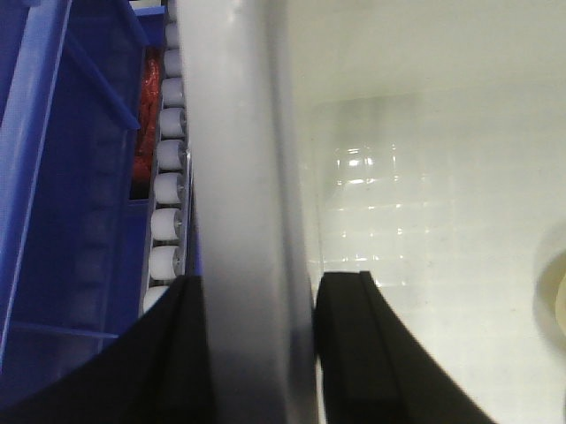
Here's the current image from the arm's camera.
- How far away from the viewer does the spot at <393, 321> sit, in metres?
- 0.090 metres
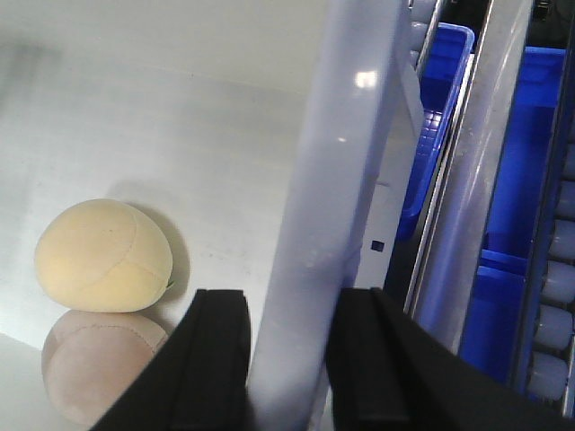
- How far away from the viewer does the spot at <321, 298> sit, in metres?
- 0.098 metres
